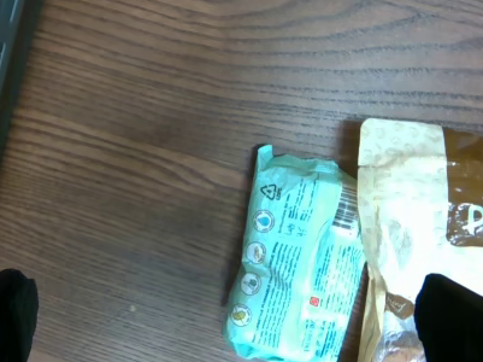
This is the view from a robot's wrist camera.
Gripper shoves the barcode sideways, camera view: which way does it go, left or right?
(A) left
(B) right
(B) right

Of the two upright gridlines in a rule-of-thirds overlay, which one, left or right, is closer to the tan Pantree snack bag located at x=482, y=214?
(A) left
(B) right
(B) right

